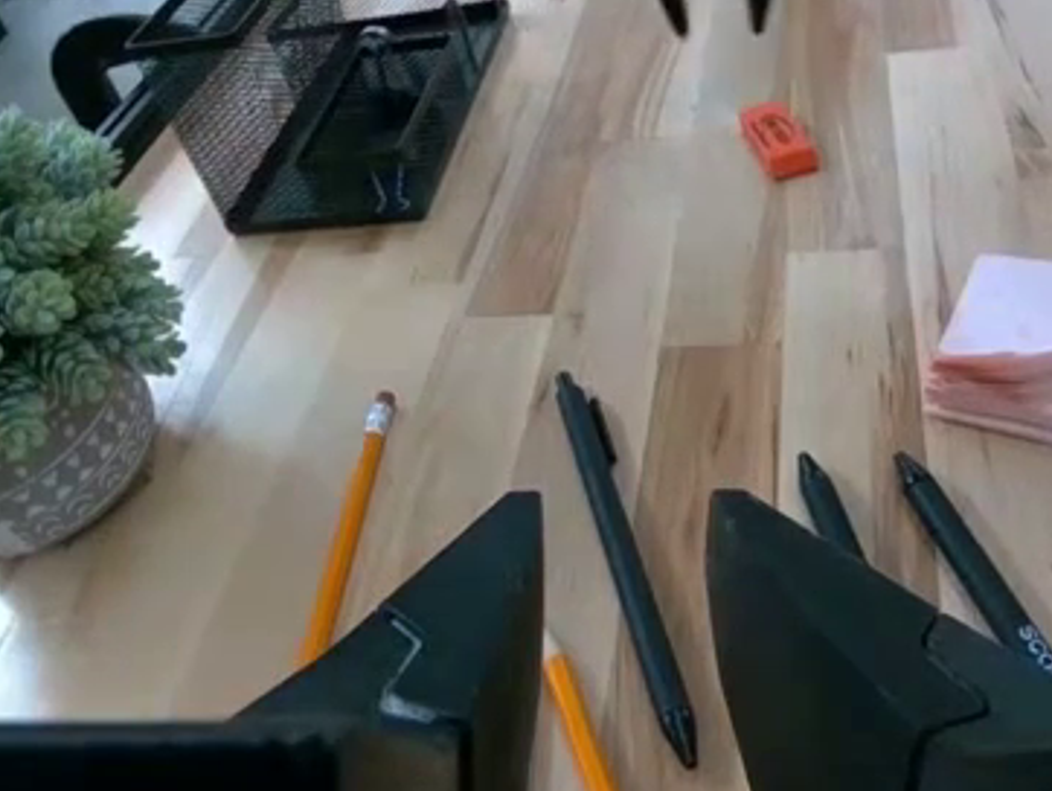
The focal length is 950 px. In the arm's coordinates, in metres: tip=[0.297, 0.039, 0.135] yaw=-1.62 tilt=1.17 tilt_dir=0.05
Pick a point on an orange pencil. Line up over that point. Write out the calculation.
Orange pencil: at (594, 777)
Where the gripper would land: below the image
Error right in the image: about -0.035 m
Error up in the image: about 0.037 m
Image right, in the arm's axes = (cos(yaw), sin(yaw)) = (cos(-1.62), sin(-1.62)) = (-0.049, -0.999)
Image up, in the arm's axes = (-sin(yaw), cos(yaw)) = (0.999, -0.049)
Move = error right * image right + error up * image up = -0.035 * (-0.049, -0.999) + 0.037 * (0.999, -0.049) = (0.039, 0.033) m
Target = tip + move = (0.297, 0.039) + (0.039, 0.033) = (0.336, 0.072) m
Distance to move = sqrt(0.039^2 + 0.033^2) = 0.051 m
Lined up already (within 0.02 m)? 0.051 >= 0.02, so no
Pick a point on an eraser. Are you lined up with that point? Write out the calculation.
Eraser: at (780, 138)
Where the gripper would land: below the image
Error right in the image: about 0.057 m
Error up in the image: about 0.300 m
Image right, in the arm's axes = (cos(yaw), sin(yaw)) = (cos(-1.62), sin(-1.62)) = (-0.049, -0.999)
Image up, in the arm's axes = (-sin(yaw), cos(yaw)) = (0.999, -0.049)
Move = error right * image right + error up * image up = 0.057 * (-0.049, -0.999) + 0.300 * (0.999, -0.049) = (0.297, -0.072) m
Target = tip + move = (0.297, 0.039) + (0.297, -0.072) = (0.594, -0.033) m
Distance to move = sqrt(0.297^2 + (-0.072)^2) = 0.306 m
Lined up (within 0.02 m)? 0.306 >= 0.02, so no
